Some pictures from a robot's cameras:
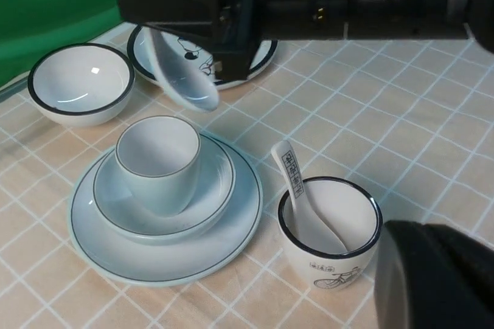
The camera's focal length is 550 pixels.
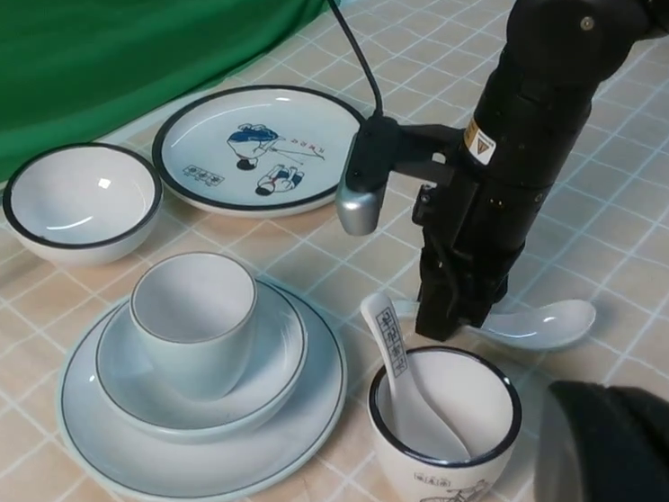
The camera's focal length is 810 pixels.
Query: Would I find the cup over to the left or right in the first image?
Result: Left.
